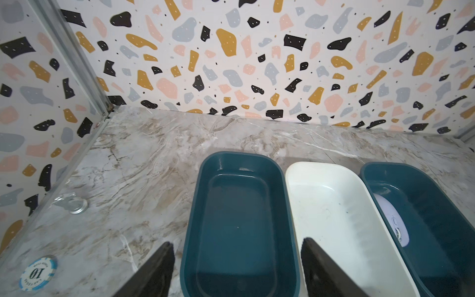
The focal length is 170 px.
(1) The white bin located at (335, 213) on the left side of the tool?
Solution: No
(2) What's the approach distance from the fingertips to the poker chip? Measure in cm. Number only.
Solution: 8.6
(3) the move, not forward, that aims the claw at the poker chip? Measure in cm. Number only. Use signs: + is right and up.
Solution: -29.7, -17.5
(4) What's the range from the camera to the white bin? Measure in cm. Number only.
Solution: 35.2
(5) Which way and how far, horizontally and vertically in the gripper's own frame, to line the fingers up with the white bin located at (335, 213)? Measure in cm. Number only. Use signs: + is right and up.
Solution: 21.4, -17.6
